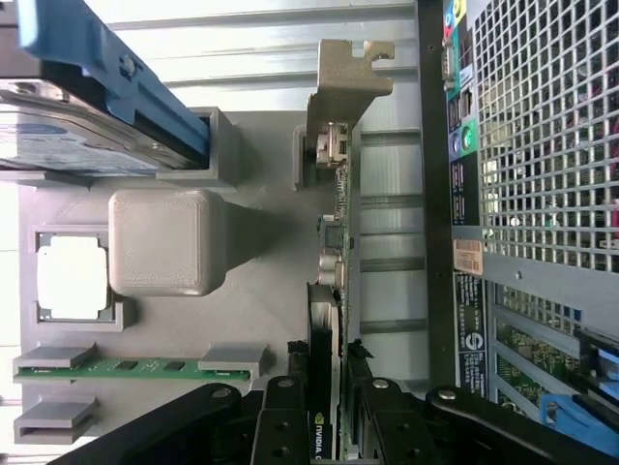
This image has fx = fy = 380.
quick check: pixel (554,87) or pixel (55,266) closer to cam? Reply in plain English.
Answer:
Of pixel (554,87) and pixel (55,266), the shallower in depth is pixel (554,87).
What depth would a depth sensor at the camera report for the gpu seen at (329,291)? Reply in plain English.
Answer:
From the viewpoint of this photo, the gpu seen at (329,291) is 15.1 centimeters away.
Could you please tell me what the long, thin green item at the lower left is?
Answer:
A stick of RAM
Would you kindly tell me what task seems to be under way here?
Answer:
The gripper appears to be handling a graphics card as part of assembling or disassembling a computer.
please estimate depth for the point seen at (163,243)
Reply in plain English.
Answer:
The z-distance from the camera to the point seen at (163,243) is 9.8 centimeters.
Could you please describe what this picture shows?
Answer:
A black gripper holds an NVIDIA graphics card upright above a grey fixture with other computer parts, beside an open computer case with a metal mesh panel.
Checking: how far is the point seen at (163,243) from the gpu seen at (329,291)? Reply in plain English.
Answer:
As the crow flies, the point seen at (163,243) to the gpu seen at (329,291) is 7.2 centimeters.
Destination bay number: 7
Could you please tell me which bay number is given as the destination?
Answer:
The destination is bay number 7.
